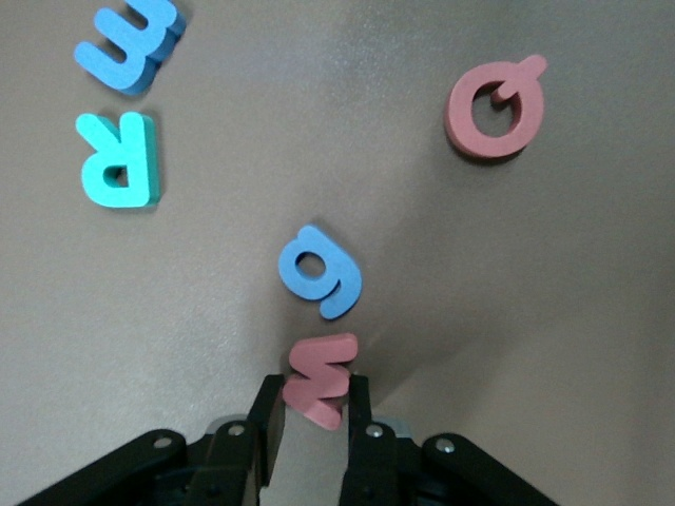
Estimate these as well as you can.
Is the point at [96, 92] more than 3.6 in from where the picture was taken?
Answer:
yes
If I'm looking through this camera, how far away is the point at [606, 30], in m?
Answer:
0.143 m
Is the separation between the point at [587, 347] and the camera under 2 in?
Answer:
no
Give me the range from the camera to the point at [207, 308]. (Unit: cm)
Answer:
16.1 cm
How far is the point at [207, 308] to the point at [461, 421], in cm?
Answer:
11.1 cm
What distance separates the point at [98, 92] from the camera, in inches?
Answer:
6.0 in
